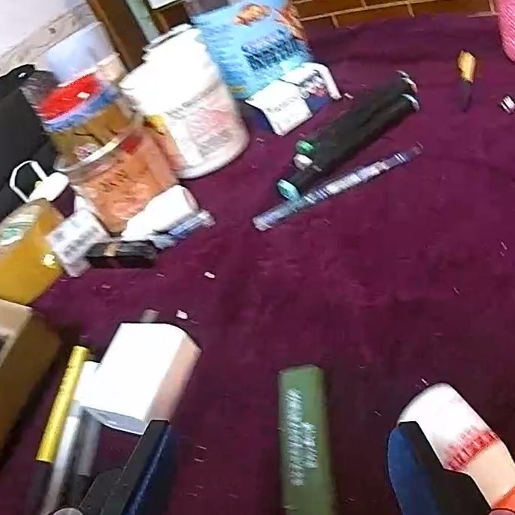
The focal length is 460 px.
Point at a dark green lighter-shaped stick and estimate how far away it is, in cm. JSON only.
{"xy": [306, 452], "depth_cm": 18.4}
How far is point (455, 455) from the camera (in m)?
0.15
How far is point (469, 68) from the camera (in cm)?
37.0
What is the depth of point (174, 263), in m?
0.33
